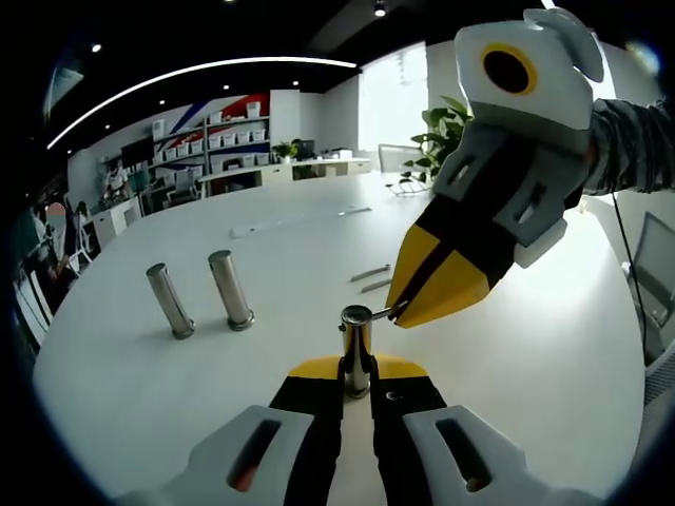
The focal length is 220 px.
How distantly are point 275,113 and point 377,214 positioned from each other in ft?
17.708

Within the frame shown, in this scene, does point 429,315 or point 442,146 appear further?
point 442,146

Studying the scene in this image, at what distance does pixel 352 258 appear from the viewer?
10.95 inches

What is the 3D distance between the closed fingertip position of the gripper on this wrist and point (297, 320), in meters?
0.080

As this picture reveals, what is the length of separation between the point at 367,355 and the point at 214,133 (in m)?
5.503

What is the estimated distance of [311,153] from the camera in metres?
3.507

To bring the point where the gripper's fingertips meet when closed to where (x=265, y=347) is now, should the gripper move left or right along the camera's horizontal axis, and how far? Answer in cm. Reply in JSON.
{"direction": "left", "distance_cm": 6.9}

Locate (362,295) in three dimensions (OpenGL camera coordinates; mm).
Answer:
(10, -37, -211)

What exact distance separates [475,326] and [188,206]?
2.977ft

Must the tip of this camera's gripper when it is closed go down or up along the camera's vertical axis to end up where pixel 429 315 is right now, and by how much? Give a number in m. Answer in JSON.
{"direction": "up", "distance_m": 0.032}

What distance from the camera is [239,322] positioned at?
0.537 ft

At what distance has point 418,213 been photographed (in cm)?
46.7

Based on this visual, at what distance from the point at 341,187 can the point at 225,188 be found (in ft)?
14.739

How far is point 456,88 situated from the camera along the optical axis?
1.851 metres

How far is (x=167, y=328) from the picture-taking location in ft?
0.497

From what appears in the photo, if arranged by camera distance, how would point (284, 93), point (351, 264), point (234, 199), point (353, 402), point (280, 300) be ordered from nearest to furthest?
point (353, 402)
point (280, 300)
point (351, 264)
point (234, 199)
point (284, 93)

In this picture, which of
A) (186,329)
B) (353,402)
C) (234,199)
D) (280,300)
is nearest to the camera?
(353,402)

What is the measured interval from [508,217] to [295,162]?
317.5 cm

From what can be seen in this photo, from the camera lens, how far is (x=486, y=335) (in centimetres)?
15.4

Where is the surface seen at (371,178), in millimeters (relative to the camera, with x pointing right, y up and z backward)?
(91, 359, -974)

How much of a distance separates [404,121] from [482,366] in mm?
3657

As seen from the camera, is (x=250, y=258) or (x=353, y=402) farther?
(x=250, y=258)

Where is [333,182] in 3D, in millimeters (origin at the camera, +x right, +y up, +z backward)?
(-71, 297, -858)

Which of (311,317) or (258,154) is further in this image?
(258,154)

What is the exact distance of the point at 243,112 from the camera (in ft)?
13.176

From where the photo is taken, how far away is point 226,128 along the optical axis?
381.3 centimetres

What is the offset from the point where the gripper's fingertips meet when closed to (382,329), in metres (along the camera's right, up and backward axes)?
(0.021, 0.001, -0.055)
